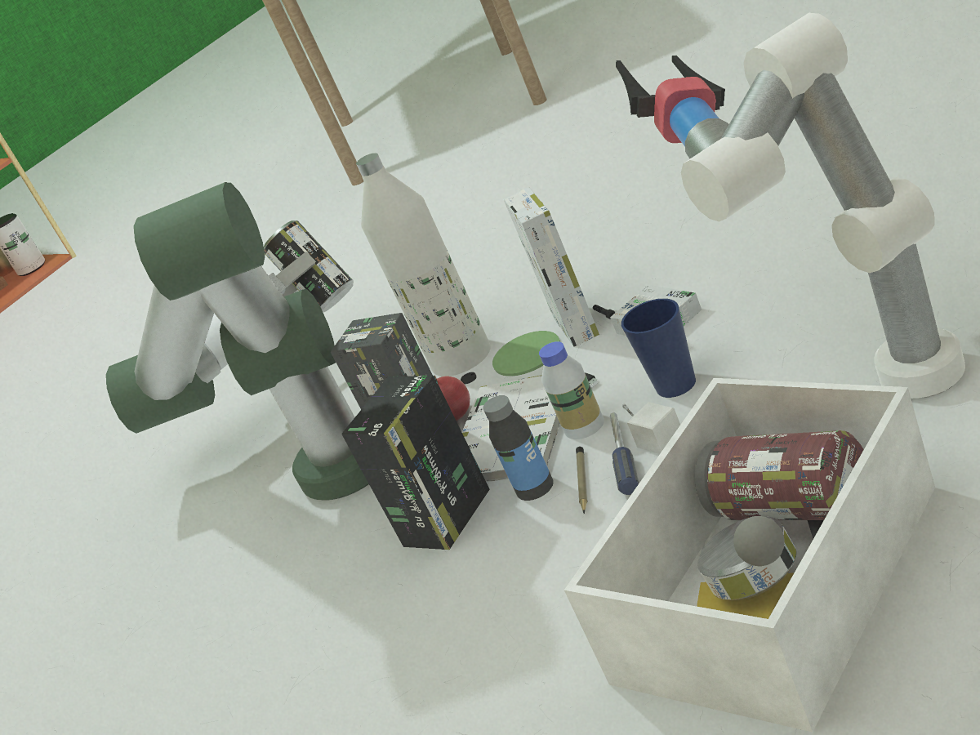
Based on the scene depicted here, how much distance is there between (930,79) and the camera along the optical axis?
6.419ft

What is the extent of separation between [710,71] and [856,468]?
1341 millimetres

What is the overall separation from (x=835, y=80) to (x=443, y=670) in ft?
2.25

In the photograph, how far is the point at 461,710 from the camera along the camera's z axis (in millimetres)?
1238

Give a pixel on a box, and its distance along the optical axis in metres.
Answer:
[551,265], 1.653 metres

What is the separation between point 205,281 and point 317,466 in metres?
0.32

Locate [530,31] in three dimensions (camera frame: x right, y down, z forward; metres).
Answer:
(0.089, -0.742, 2.909)

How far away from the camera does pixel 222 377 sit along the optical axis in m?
2.04

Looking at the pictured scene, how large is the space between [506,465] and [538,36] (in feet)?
5.36

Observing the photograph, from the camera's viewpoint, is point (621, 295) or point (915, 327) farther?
point (621, 295)

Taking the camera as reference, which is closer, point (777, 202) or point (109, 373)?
point (109, 373)

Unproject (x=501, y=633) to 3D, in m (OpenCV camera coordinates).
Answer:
(0.012, 0.263, 1.306)

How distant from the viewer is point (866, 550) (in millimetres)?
1130

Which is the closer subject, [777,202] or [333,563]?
[333,563]

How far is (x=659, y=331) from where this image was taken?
1473mm

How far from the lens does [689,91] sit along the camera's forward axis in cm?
134.8

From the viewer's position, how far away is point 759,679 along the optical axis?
1.06 metres

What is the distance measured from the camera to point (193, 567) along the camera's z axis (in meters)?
1.62

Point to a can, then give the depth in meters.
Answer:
(737, 572), 1.148 meters
